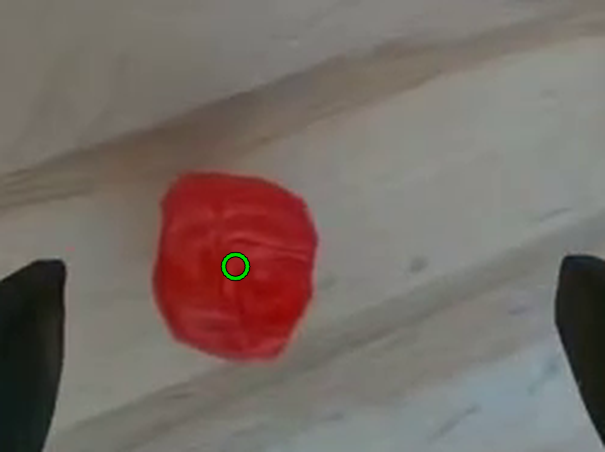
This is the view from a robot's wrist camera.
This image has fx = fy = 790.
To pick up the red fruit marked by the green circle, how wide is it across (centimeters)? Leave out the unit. 2.4
